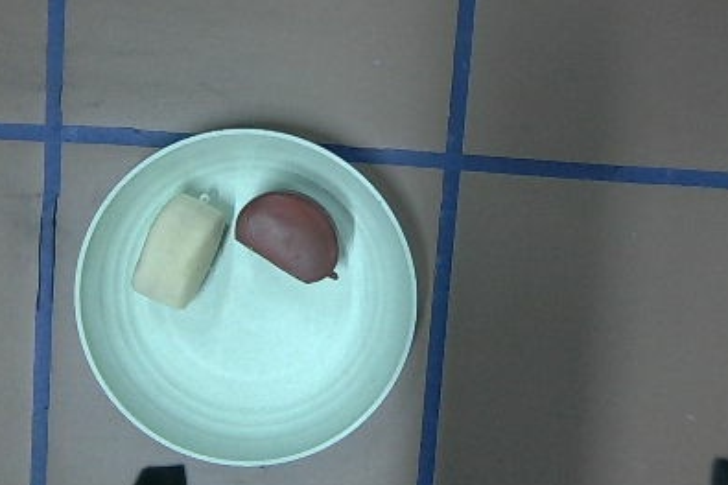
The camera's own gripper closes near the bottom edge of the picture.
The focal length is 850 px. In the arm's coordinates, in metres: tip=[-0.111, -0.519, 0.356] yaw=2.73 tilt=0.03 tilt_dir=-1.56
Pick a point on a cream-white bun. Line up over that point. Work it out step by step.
Cream-white bun: pixel (179, 249)
Going straight down, the gripper lands at: (406, 229)
Error right in the image ≈ -0.128 m
Error up in the image ≈ -0.009 m
Image right, in the arm's axes = (cos(yaw), sin(yaw)) = (cos(2.73), sin(2.73)) = (-0.916, 0.400)
Image up, in the arm's axes = (-sin(yaw), cos(yaw)) = (-0.400, -0.916)
Move = error right · image right + error up · image up = -0.128 · (-0.916, 0.400) + (-0.009) · (-0.400, -0.916) = (0.121, -0.043) m
Goal = tip + move = (-0.111, -0.519) + (0.121, -0.043) = (0.010, -0.562) m
Distance to move = √(0.121² + (-0.043)²) = 0.128 m
Lined up before the move (within 0.02 m)? 0.128 ≥ 0.02, so no
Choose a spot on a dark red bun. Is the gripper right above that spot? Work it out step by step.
Dark red bun: pixel (290, 238)
Going straight down, the gripper lands at: (406, 229)
Error right in the image ≈ -0.066 m
Error up in the image ≈ -0.002 m
Image right, in the arm's axes = (cos(yaw), sin(yaw)) = (cos(2.73), sin(2.73)) = (-0.916, 0.400)
Image up, in the arm's axes = (-sin(yaw), cos(yaw)) = (-0.400, -0.916)
Move = error right · image right + error up · image up = -0.066 · (-0.916, 0.400) + (-0.002) · (-0.400, -0.916) = (0.061, -0.025) m
Goal = tip + move = (-0.111, -0.519) + (0.061, -0.025) = (-0.050, -0.544) m
Distance to move = √(0.061² + (-0.025)²) = 0.066 m
Lined up (within 0.02 m)? 0.066 ≥ 0.02, so no
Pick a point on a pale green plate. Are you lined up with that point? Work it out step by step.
Pale green plate: pixel (246, 415)
Going straight down, the gripper lands at: (406, 229)
Error right in the image ≈ -0.099 m
Error up in the image ≈ -0.118 m
Image right, in the arm's axes = (cos(yaw), sin(yaw)) = (cos(2.73), sin(2.73)) = (-0.916, 0.400)
Image up, in the arm's axes = (-sin(yaw), cos(yaw)) = (-0.400, -0.916)
Move = error right · image right + error up · image up = -0.099 · (-0.916, 0.400) + (-0.118) · (-0.400, -0.916) = (0.138, 0.068) m
Goal = tip + move = (-0.111, -0.519) + (0.138, 0.068) = (0.027, -0.451) m
Distance to move = √(0.138² + 0.068²) = 0.154 m
Lined up (within 0.02 m)? 0.154 ≥ 0.02, so no
